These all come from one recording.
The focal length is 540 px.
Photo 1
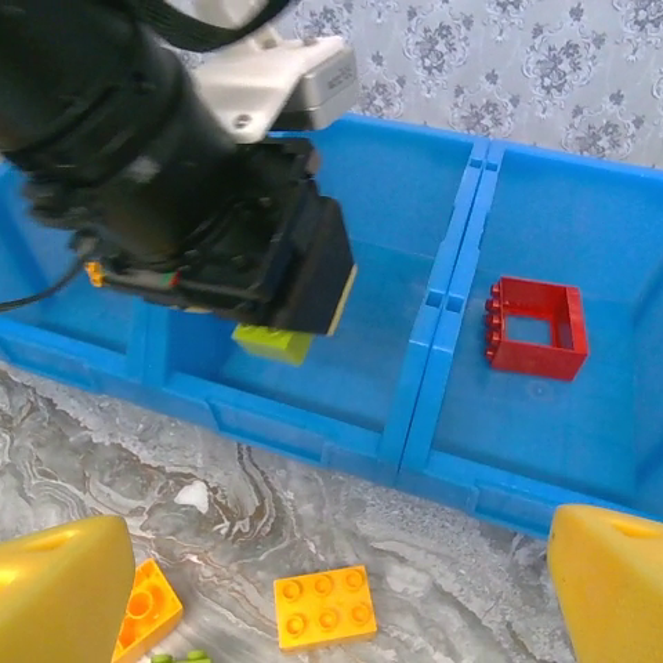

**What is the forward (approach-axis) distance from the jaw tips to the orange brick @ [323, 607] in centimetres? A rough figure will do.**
Depth-wise, along the approach, the orange brick @ [323, 607] lies in front of the fingers by 11 cm.

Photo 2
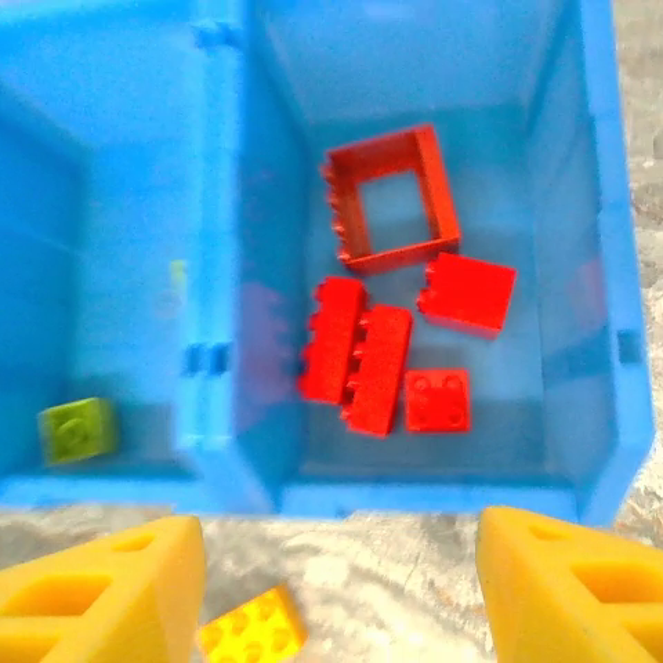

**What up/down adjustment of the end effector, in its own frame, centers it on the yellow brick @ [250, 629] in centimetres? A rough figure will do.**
In the gripper frame, the vertical correction needed to align with the yellow brick @ [250, 629] is 18 cm down.

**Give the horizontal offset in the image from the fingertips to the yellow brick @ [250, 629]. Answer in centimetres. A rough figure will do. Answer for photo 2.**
The left/right gap between the gripper fingers and the yellow brick @ [250, 629] measures 4 cm left.

